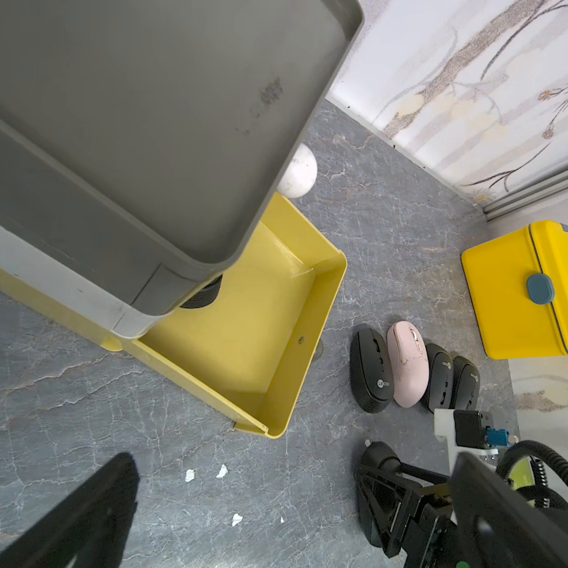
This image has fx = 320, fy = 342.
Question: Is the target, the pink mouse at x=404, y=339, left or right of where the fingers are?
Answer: right

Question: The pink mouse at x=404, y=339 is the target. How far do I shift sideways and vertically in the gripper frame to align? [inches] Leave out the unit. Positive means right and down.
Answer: (6.2, 6.9)

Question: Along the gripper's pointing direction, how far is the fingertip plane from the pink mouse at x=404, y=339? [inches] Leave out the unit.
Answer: 12.0

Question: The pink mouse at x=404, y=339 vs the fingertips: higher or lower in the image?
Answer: higher

